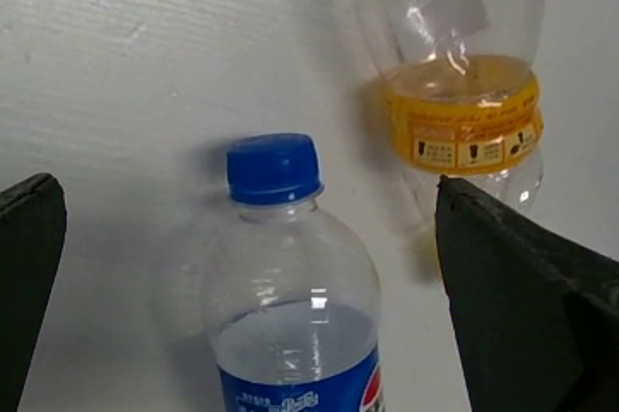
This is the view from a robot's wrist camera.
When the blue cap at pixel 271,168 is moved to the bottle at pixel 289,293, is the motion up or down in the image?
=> Down.
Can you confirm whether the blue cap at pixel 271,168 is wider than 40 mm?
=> No.
